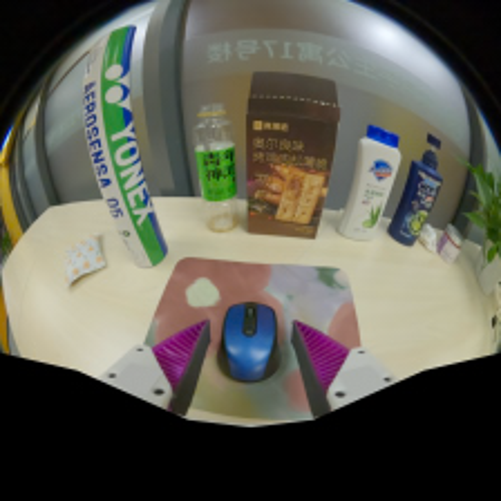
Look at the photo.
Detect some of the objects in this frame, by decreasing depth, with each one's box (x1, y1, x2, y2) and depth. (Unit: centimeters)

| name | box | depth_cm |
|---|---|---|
| floral mouse pad | [145, 257, 360, 420] | 24.8 |
| clear plastic bottle | [195, 103, 237, 233] | 22.9 |
| white bottle | [338, 125, 400, 239] | 21.1 |
| brown snack box | [246, 72, 340, 239] | 19.6 |
| blue computer mouse | [217, 302, 280, 382] | 15.4 |

